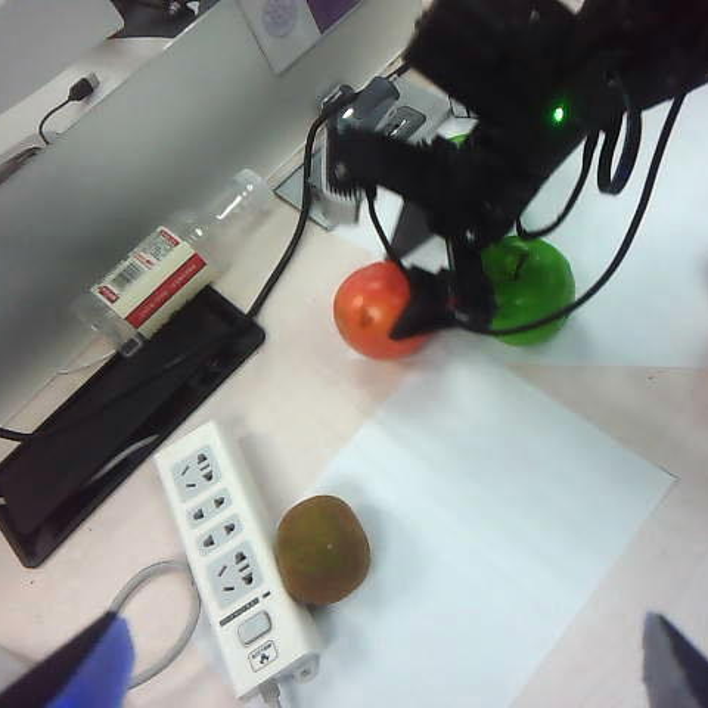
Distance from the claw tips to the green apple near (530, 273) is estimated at forty centimetres.
